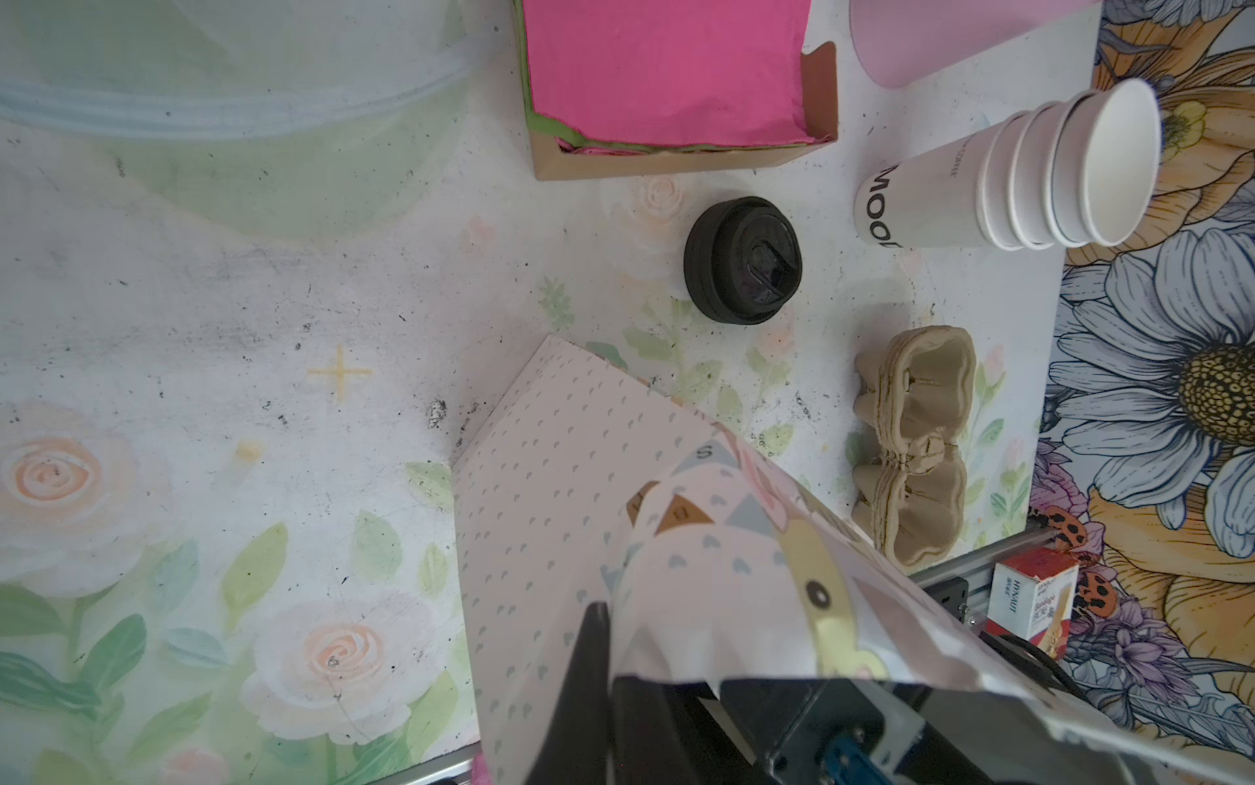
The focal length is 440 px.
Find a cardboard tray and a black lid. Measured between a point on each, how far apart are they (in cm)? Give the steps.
Cardboard tray: at (555, 165), depth: about 26.3 cm
Black lid: at (742, 254), depth: about 31.8 cm
Difference across the image: about 13.3 cm
Depth difference = 31.8 - 26.3 = 5.5 cm
Distance = sqrt(difference across the image^2 + depth difference^2) = sqrt(13.3^2 + 5.5^2) = 14.4 cm
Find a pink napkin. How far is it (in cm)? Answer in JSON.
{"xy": [647, 72], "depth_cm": 26.5}
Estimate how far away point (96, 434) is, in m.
0.225
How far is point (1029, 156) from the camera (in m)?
0.281
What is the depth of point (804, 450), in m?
0.423
